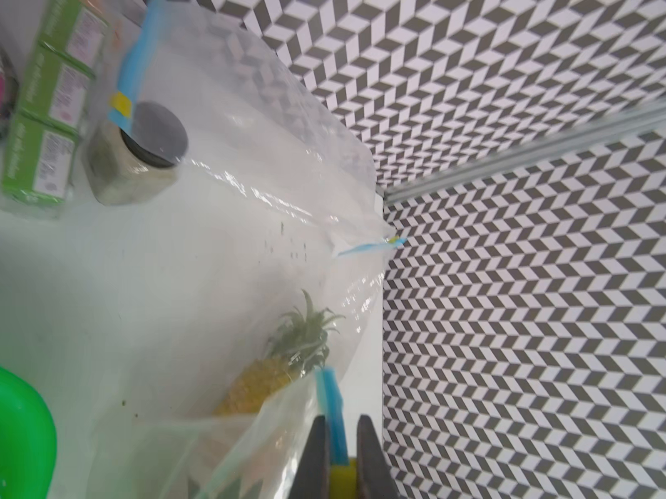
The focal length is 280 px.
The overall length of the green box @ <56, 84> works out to 1.9in.
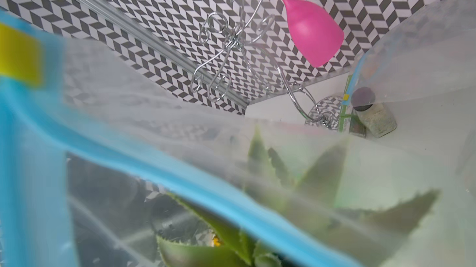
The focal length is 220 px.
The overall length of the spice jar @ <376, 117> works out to 4.4in.
